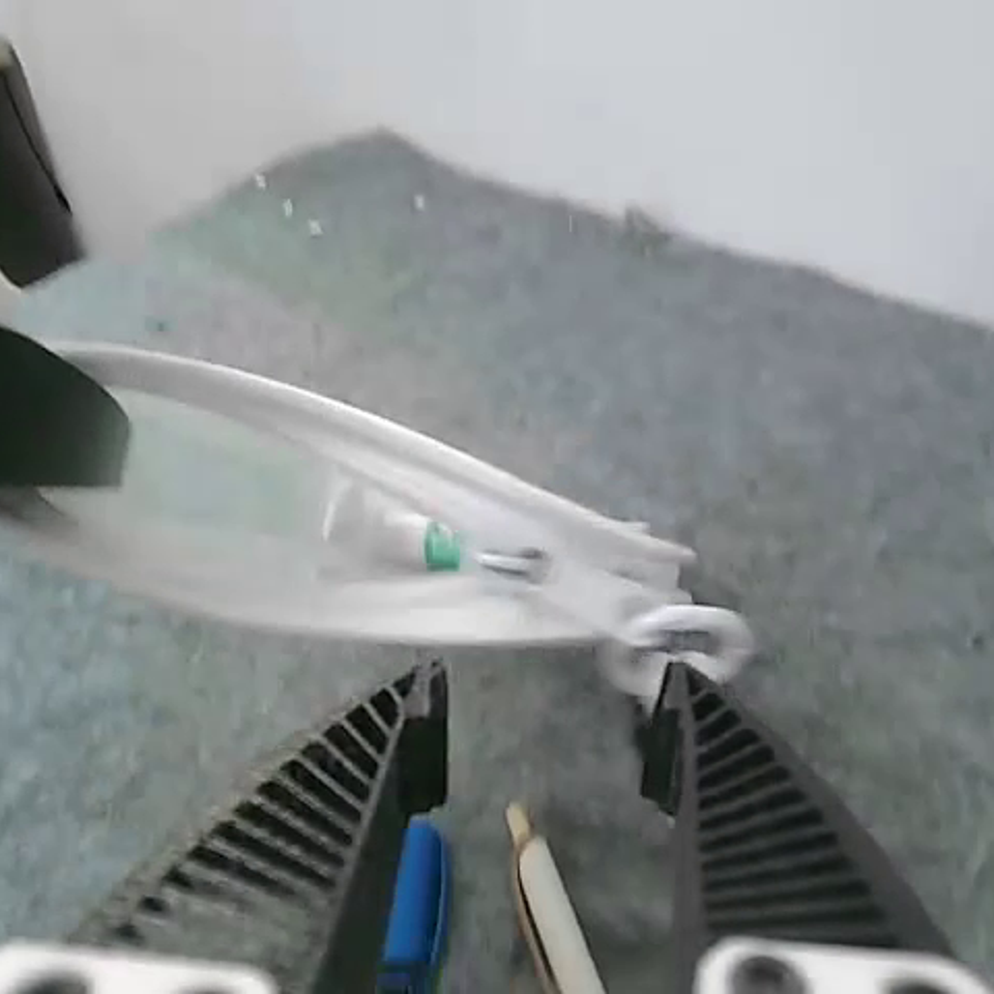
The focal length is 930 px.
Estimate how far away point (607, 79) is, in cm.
49.5
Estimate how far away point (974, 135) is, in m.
0.385
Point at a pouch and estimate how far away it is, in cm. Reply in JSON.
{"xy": [264, 520], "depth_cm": 18.7}
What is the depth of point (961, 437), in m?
0.371
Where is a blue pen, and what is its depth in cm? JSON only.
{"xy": [411, 901], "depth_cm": 25.4}
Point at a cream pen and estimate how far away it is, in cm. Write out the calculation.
Location: (549, 908)
Opposite edges: (519, 913), (567, 894)
Size in the image = √((567 − 519)² + (913 − 894)²) = 52 px
True size ≈ 1.4 cm
Depth = focal length × true size ÷ size in the image = 930 × 1.4 ÷ 52 = 25.0 cm
